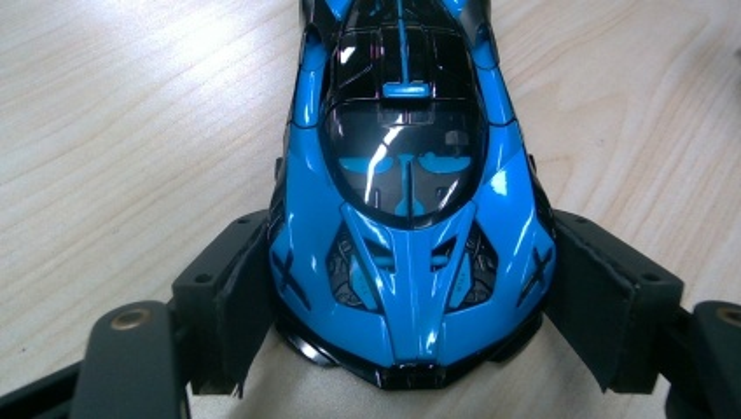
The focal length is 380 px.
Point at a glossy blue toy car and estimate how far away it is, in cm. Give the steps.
Pixel: (409, 229)
Opposite edges: (275, 193), (542, 193)
Size in the image = 542 − 275 = 267 px
Actual size ≈ 5.8 cm
Depth = focal length × actual size / size in the image = 380 × 5.8 / 267 = 8.3 cm
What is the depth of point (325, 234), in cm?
7.7
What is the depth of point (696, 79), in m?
0.149
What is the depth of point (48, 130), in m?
0.133
